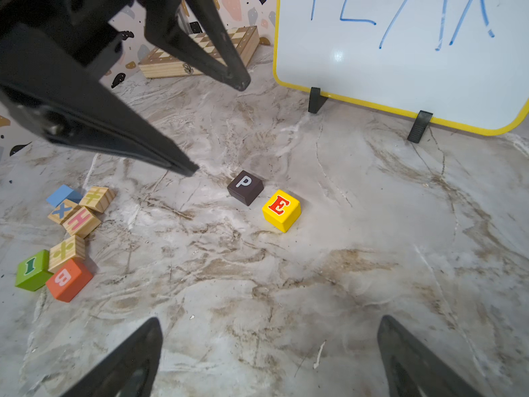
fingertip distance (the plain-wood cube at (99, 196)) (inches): 12
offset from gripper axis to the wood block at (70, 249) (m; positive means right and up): -0.22, -0.07
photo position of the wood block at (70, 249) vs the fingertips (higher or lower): higher
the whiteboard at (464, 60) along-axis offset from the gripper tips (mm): 189
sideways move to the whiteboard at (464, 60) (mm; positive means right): +185
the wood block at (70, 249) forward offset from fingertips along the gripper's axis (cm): 14
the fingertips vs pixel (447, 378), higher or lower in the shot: higher
